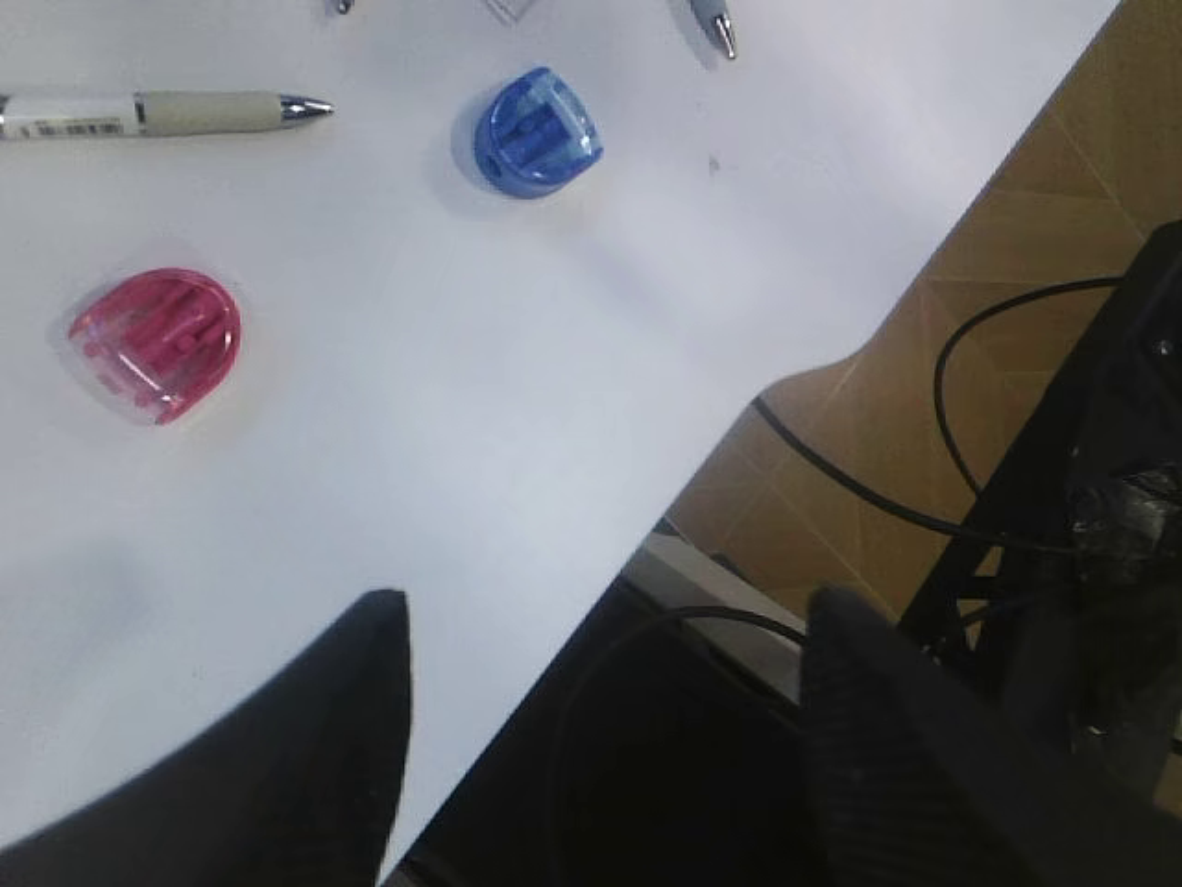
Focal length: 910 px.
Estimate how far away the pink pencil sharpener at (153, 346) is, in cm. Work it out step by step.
Actual span ~ 4.1 cm
Opposite edges: (102, 383), (227, 295)
Span in the image = sqrt((227 - 102)**2 + (383 - 295)**2) = 153 px
Depth = focal length * actual span / span in the image = 910 * 4.1 / 153 = 24.4 cm
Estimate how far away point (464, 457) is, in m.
0.30
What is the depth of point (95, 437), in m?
0.26
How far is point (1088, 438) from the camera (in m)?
0.40
